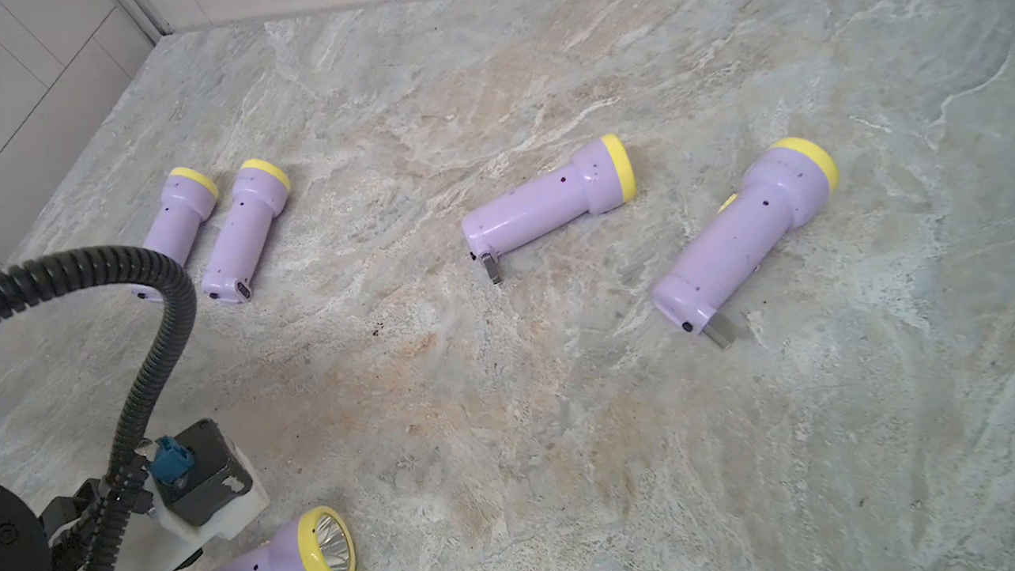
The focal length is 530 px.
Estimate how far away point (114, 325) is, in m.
0.512
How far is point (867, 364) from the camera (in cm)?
29.4
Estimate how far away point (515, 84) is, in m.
0.490
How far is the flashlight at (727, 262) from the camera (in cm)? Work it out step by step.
True size ≈ 12.8 cm
Opposite edges: (683, 329), (809, 142)
Apparent size = √((809 − 683)² + (329 − 142)²) = 225 px
Depth = focal length × true size / apparent size = 530 × 12.8 / 225 = 30.2 cm
